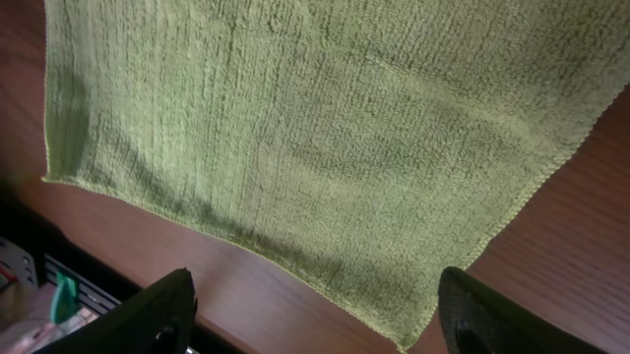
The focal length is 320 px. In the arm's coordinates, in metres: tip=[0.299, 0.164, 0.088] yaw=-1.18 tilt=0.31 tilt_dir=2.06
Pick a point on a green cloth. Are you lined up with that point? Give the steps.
Green cloth: at (342, 132)
Where the gripper would land: (367, 162)
Offset right in the picture ≈ -0.015 m
Offset up in the picture ≈ 0.016 m
Picture right, in the arm's axes = (cos(yaw), sin(yaw)) = (cos(-1.18), sin(-1.18)) = (0.381, -0.925)
Picture up, in the arm's axes = (-sin(yaw), cos(yaw)) = (0.925, 0.381)
Move = offset right · picture right + offset up · picture up = -0.015 · (0.381, -0.925) + 0.016 · (0.925, 0.381) = (0.009, 0.020) m
Goal = tip + move = (0.299, 0.164) + (0.009, 0.020) = (0.308, 0.184) m
Distance to move = √(0.009² + 0.020²) = 0.022 m
Lined up (within 0.02 m)? 0.022 ≥ 0.02, so no
